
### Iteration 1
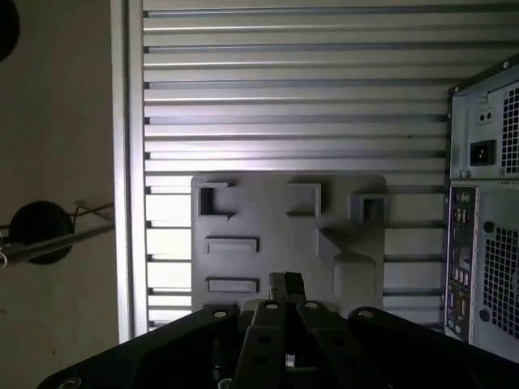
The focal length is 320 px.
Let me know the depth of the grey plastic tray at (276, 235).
0.358 m
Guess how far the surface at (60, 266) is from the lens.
1.165 m
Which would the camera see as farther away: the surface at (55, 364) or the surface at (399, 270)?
the surface at (55, 364)

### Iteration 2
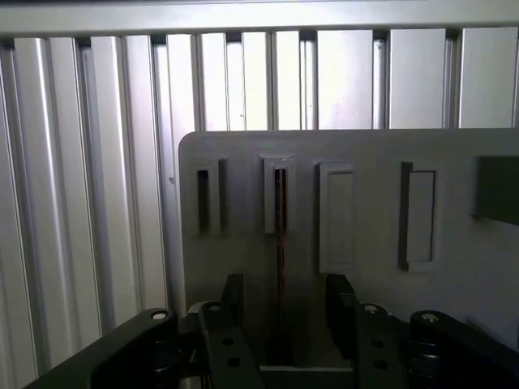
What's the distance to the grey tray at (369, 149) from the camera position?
0.168 m
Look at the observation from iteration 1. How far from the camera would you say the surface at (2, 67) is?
1.155 m

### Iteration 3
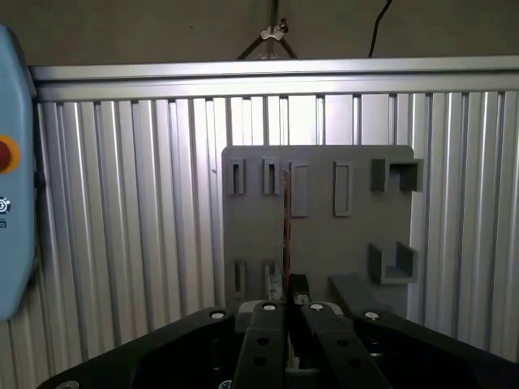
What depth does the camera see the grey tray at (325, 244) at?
0.352 m

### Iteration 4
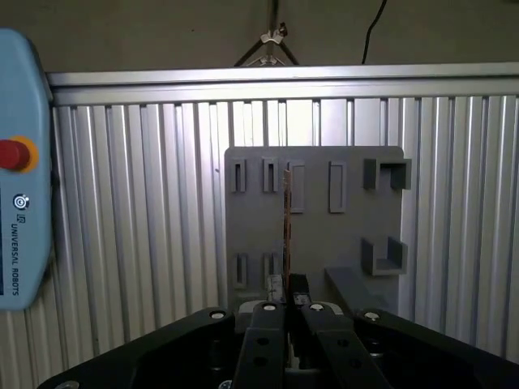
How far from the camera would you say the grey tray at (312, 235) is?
0.376 m

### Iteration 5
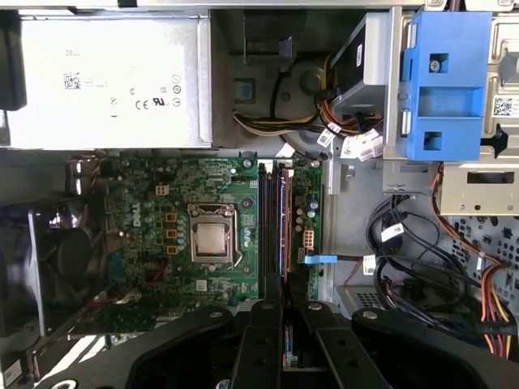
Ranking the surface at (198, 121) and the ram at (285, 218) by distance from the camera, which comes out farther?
the ram at (285, 218)
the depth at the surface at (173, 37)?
0.192 m

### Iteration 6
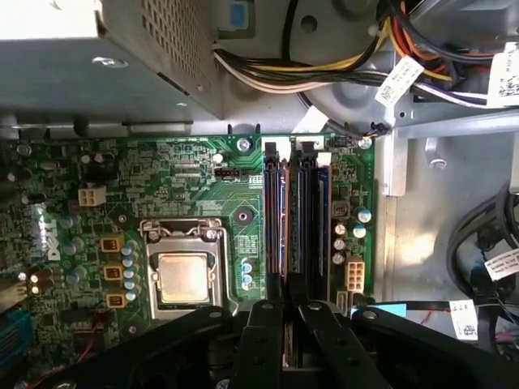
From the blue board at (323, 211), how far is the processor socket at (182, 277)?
0.096 m
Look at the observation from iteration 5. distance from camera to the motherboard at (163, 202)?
0.353 m
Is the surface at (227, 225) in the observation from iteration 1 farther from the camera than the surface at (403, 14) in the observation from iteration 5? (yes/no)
yes
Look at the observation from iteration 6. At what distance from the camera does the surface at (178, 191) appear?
0.196 m
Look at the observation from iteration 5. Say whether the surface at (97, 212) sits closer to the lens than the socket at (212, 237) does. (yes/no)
yes
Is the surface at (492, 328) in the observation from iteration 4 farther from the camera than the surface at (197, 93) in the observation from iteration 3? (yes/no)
yes
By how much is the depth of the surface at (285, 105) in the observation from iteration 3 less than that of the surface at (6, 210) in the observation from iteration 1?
0.844 m
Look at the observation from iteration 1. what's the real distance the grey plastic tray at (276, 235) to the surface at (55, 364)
1.285 m
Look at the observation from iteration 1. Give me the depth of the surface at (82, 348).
1.179 m
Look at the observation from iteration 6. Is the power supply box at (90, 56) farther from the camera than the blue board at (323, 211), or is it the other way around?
the blue board
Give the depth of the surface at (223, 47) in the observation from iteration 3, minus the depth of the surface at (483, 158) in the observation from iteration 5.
0.847 m
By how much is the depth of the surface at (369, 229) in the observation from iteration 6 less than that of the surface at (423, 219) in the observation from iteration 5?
0.164 m
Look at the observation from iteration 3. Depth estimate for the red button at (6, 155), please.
0.295 m
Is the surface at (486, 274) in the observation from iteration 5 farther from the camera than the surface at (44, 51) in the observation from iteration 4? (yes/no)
no
